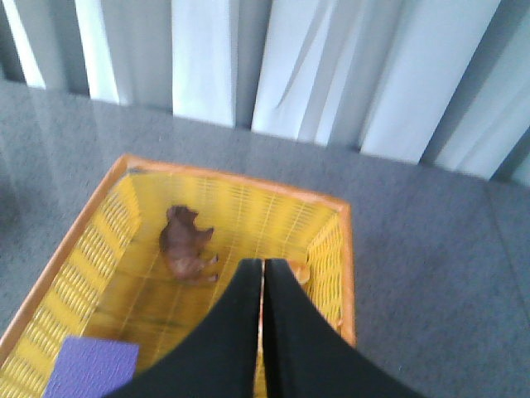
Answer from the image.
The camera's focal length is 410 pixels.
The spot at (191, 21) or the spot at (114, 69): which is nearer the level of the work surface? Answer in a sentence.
It's the spot at (114, 69).
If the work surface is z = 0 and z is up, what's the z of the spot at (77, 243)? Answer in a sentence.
Its height is 2.7 in.
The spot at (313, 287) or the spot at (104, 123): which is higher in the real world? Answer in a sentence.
It's the spot at (313, 287).
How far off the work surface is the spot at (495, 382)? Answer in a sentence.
It's 0.0 in up.
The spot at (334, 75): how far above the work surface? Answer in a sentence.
Its height is 4.9 in.
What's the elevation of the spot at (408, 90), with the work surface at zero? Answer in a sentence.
It's 5.1 in up.
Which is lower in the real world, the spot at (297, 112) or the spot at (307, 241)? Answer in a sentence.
The spot at (307, 241) is lower.
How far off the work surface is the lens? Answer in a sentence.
It's 16.5 in up.
